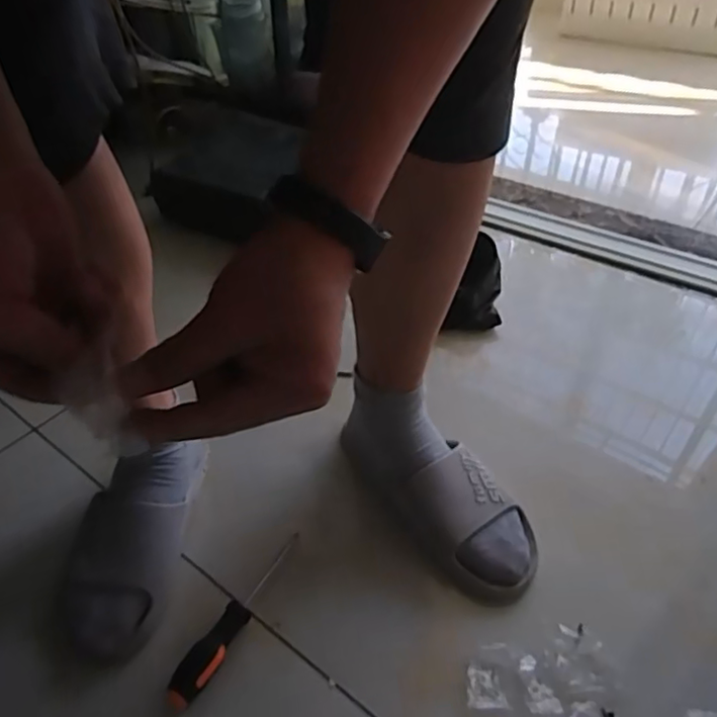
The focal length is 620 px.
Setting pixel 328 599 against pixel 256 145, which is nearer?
pixel 328 599

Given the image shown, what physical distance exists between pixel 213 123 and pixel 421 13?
1084mm

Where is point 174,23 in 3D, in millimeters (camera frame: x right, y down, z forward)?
(-412, -743, 1368)

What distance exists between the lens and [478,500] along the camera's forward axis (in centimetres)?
63.7

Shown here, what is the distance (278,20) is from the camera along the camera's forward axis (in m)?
1.27

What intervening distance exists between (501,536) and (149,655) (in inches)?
13.85

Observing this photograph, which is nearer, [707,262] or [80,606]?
[80,606]

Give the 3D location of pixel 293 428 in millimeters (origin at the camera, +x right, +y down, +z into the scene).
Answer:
(-81, 87, 755)

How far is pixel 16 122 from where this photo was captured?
0.31 meters

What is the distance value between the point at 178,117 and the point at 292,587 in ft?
3.38

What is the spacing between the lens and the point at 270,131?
4.287ft

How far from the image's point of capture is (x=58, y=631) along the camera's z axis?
541 mm

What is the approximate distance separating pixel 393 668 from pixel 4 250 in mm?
480

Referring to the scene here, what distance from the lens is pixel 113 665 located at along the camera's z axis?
0.52 meters

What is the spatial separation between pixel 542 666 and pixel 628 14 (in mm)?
2153

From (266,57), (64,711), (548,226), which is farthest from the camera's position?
(266,57)

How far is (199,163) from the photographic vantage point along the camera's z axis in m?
1.26

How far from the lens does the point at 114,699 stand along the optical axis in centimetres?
50.7

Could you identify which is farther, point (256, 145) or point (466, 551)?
point (256, 145)

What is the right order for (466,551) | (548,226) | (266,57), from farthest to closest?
(266,57), (548,226), (466,551)

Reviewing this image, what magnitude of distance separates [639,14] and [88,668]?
7.628 feet

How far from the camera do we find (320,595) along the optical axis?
0.61 metres

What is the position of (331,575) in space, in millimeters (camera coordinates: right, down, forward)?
(-29, 225, 631)
